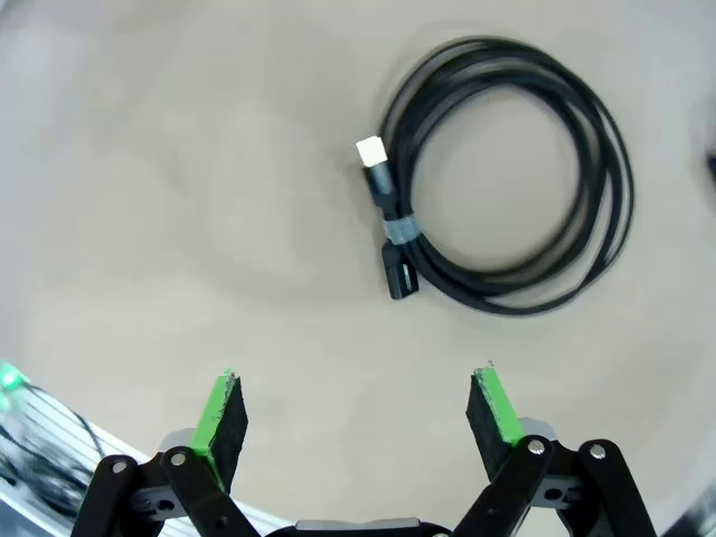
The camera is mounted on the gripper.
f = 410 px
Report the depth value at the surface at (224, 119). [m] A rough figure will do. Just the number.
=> 0.20
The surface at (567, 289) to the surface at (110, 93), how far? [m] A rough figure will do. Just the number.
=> 0.31
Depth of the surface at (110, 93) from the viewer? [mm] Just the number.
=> 190
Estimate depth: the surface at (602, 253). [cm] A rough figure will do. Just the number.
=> 24
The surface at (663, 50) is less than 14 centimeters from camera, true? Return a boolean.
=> false
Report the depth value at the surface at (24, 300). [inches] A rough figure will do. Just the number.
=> 9
